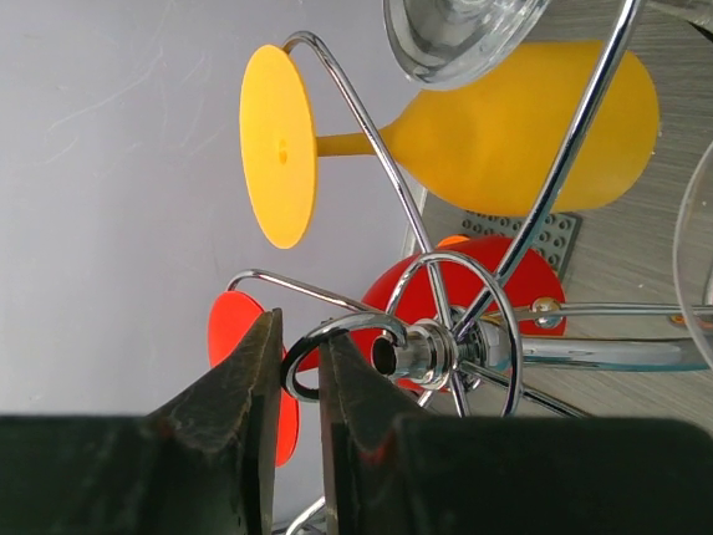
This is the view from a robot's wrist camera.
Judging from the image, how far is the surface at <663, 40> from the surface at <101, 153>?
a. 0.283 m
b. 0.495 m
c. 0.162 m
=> b.
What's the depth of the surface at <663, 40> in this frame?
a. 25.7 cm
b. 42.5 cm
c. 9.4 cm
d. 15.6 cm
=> b.
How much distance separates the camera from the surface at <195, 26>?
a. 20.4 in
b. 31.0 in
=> a.
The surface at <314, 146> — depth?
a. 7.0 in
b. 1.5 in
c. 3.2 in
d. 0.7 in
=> a.
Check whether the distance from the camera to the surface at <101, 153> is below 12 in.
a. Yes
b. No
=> b.
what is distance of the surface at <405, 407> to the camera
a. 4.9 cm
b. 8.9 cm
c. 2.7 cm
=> b.
